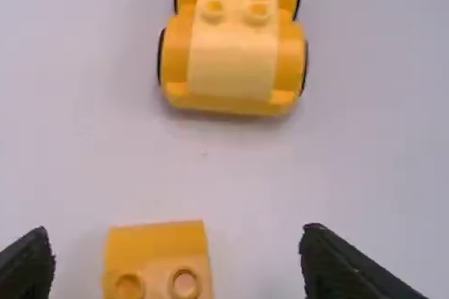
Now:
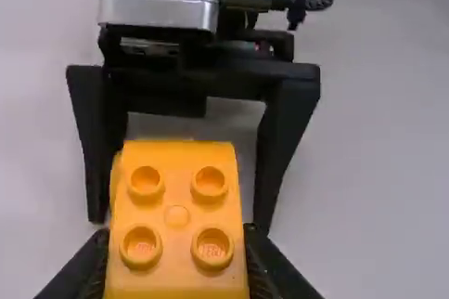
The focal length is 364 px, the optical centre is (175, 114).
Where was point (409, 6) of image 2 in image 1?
out of view
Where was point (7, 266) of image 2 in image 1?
[62, 78]
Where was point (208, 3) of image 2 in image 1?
out of view
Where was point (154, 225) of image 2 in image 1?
moved
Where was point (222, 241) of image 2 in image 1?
moved
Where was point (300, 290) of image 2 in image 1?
on the gripper
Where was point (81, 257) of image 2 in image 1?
on the gripper
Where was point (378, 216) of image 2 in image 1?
out of view
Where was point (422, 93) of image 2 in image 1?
out of view
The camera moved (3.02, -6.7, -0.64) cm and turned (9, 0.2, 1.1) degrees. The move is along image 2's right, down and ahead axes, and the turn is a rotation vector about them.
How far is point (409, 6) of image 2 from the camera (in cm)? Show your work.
Match in image 1: out of view, so can't triangulate
Depth by eye ≈ 33.1 cm
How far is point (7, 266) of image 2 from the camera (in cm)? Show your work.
Match in image 1: (62, 78)
Lens distortion: small
With the camera's turn undone = (62, 78) rotated by (-9, -0.2, -1.1) degrees = (61, 137)
Parallax in y = 137 - 266 = -129 px
Pixels from centre = 137 - 114 = 23 px
Depth = (focal length × move down - pixels from centre × move ahead) / parallax = (364 × (-6.7) - 23 × (-0.64)) / (-129) = (-2438.8 - (-14.72)) / (-129) = -2424.08 / (-129) = 18.8 cm
